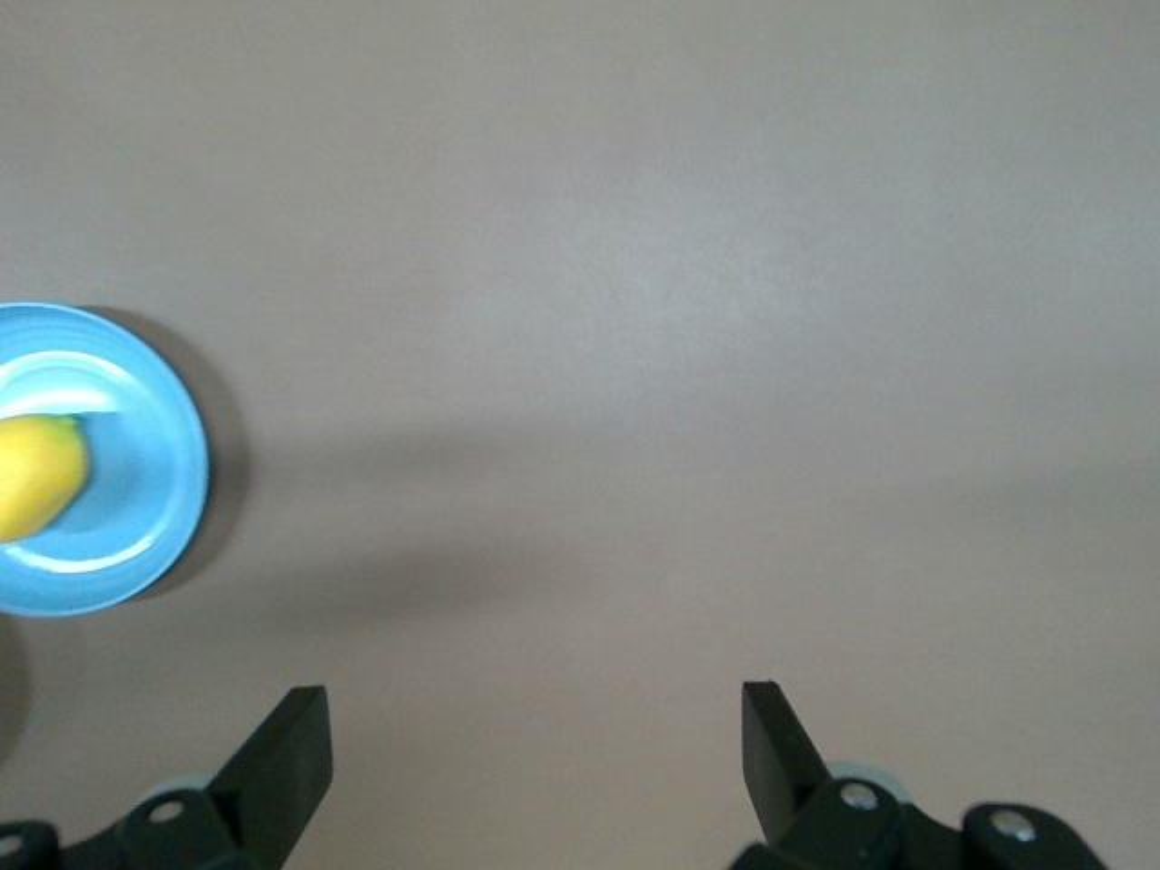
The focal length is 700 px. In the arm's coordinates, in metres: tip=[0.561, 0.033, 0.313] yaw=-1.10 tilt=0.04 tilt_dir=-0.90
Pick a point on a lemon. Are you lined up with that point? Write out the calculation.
Lemon: pixel (42, 444)
Spot straight below the gripper: (545, 474)
Gap right in the picture ≈ -0.305 m
Gap up in the picture ≈ 0.031 m
Picture right, in the arm's axes = (cos(yaw), sin(yaw)) = (cos(-1.10), sin(-1.10)) = (0.454, -0.891)
Picture up, in the arm's axes = (-sin(yaw), cos(yaw)) = (0.891, 0.454)
Move = gap right × picture right + gap up × picture up = -0.305 × (0.454, -0.891) + 0.031 × (0.891, 0.454) = (-0.111, 0.286) m
Goal = tip + move = (0.561, 0.033) + (-0.111, 0.286) = (0.450, 0.319) m
Length of the move = √((-0.111)² + 0.286²) = 0.307 m
Lined up (within 0.02 m)? 0.307 ≥ 0.02, so no
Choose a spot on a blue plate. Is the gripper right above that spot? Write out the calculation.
Blue plate: pixel (69, 361)
Spot straight below the gripper: (545, 474)
Gap right in the picture ≈ -0.308 m
Gap up in the picture ≈ 0.081 m
Picture right, in the arm's axes = (cos(yaw), sin(yaw)) = (cos(-1.10), sin(-1.10)) = (0.454, -0.891)
Picture up, in the arm's axes = (-sin(yaw), cos(yaw)) = (0.891, 0.454)
Move = gap right × picture right + gap up × picture up = -0.308 × (0.454, -0.891) + 0.081 × (0.891, 0.454) = (-0.068, 0.311) m
Goal = tip + move = (0.561, 0.033) + (-0.068, 0.311) = (0.493, 0.344) m
Length of the move = √((-0.068)² + 0.311²) = 0.318 m
Lined up (within 0.02 m)? 0.318 ≥ 0.02, so no
